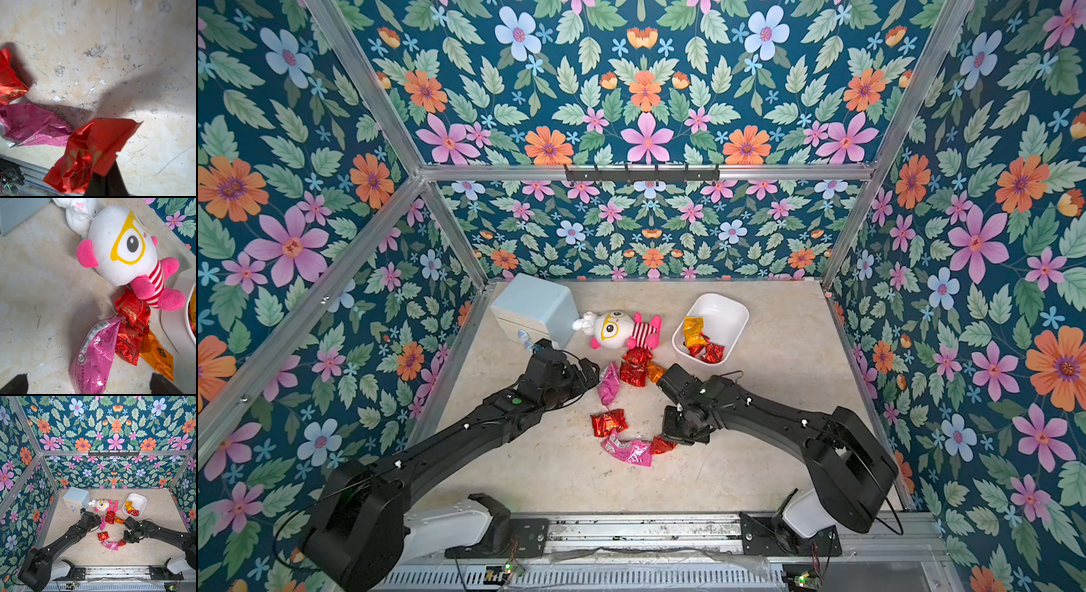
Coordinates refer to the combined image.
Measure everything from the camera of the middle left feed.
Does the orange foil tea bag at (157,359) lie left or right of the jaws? right
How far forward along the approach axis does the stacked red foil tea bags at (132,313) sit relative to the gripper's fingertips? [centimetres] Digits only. 14.1
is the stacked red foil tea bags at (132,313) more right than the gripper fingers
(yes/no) yes
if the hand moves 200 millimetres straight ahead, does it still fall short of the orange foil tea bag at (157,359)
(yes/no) no
